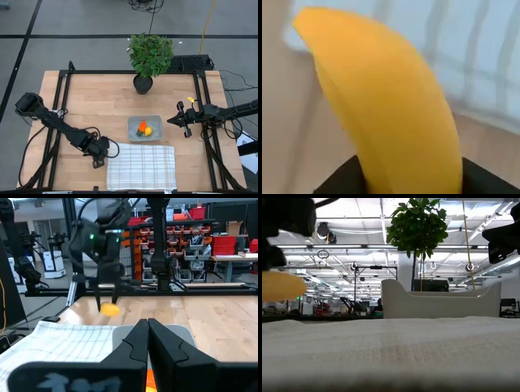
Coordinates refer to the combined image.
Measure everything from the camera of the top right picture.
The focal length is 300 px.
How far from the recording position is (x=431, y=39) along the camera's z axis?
0.131 m

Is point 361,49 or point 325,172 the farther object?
point 325,172

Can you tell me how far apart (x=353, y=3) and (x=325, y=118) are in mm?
52

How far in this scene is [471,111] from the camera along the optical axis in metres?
0.140

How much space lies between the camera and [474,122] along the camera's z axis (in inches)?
5.82

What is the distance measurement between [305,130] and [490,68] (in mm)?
89

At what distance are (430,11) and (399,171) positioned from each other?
77mm

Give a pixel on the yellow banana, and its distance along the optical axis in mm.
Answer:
[386, 128], 82 mm

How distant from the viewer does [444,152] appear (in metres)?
0.085

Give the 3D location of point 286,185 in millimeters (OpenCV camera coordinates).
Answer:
(-48, 40, 133)

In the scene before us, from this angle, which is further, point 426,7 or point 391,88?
point 426,7

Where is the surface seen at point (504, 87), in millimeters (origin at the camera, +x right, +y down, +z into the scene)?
(54, -4, 141)

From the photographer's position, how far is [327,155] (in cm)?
13.6

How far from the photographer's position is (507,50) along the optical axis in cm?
13.9

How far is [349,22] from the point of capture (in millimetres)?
81

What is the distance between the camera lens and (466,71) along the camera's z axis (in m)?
0.136

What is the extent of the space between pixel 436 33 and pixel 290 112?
0.242ft
